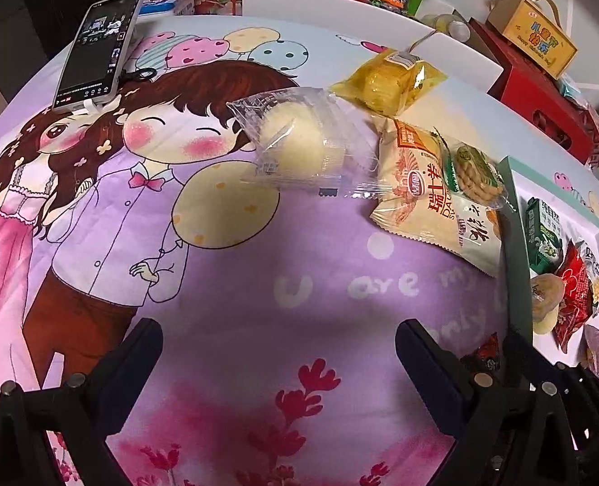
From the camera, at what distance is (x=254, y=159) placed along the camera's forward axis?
0.179 meters

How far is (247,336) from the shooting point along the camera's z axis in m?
0.141

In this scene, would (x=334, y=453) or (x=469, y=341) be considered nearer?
(x=334, y=453)

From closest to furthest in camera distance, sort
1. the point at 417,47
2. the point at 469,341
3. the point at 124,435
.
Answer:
the point at 124,435
the point at 469,341
the point at 417,47

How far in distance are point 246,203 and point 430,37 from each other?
36.4cm

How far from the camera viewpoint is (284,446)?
121 millimetres

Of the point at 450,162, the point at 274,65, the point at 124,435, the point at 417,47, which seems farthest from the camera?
the point at 417,47

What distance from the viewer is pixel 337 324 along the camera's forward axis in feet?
0.494

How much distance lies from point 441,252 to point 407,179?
5.9 cm

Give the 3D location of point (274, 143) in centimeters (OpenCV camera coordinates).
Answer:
(-1.3, -5.5, 14.7)

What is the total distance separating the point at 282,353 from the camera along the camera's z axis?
14.1cm

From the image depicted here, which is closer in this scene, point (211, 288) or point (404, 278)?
point (211, 288)

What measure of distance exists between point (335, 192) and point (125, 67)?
260mm

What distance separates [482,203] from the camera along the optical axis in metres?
0.183

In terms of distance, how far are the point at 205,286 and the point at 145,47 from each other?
289 mm

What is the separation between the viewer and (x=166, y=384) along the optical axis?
12.3 cm

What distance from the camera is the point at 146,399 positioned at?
117 millimetres

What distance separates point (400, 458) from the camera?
0.124m

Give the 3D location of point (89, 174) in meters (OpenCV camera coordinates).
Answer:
(-0.152, -0.051, 0.156)

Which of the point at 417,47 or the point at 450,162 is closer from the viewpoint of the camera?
the point at 450,162

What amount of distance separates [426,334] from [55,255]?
219 mm

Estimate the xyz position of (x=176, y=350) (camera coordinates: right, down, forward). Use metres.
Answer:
(-0.066, 0.059, 0.131)

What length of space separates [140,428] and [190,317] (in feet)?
0.245
